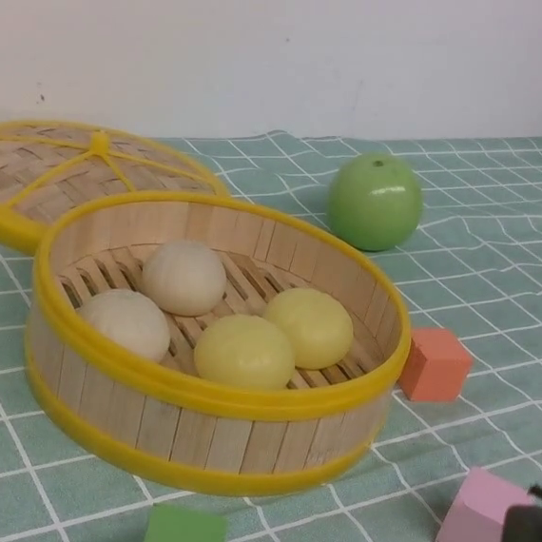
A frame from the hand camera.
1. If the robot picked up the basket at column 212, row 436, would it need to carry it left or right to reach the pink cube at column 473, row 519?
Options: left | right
right
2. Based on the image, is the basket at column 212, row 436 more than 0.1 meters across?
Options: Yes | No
Yes
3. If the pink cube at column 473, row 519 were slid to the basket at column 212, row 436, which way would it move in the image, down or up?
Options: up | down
up
